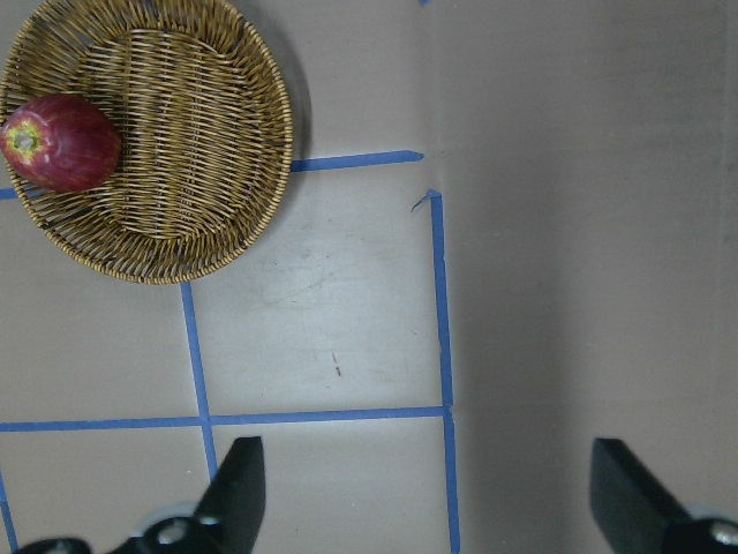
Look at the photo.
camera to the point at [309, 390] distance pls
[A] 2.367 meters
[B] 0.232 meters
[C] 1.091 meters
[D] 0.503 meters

[D]

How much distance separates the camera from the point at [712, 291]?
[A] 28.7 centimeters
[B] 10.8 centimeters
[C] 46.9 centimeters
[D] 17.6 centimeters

[C]

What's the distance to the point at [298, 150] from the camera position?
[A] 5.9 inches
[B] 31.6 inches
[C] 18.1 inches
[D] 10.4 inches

[C]

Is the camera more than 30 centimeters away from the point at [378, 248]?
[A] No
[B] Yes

[B]

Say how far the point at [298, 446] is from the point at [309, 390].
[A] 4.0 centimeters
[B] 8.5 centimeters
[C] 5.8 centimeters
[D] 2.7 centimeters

[C]

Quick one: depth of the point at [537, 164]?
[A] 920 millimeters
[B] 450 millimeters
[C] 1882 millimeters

[B]

